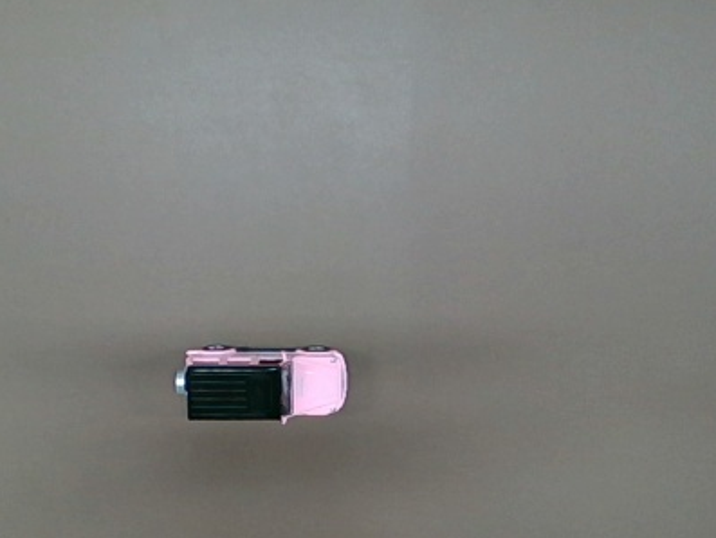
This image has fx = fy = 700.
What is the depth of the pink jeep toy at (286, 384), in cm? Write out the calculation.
True span ≈ 13.1 cm
Endpoints: (175, 383), (347, 386)
Span in pixels = √((347 − 175)² + (386 − 383)²) = 172 px
Depth = focal length × true span / span in pixels = 700 × 13.1 / 172 = 53.3 cm
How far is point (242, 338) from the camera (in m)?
0.56
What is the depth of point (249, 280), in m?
0.56
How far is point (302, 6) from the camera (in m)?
0.53
